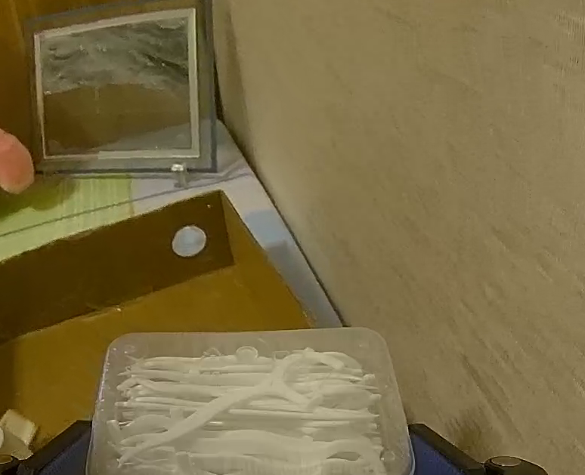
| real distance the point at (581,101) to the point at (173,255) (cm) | 32 |
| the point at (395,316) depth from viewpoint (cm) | 28 |
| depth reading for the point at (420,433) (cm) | 12 |
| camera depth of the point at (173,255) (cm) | 40 |
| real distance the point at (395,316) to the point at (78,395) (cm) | 20 |
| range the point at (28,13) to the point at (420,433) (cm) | 59 |
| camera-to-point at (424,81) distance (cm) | 20 |
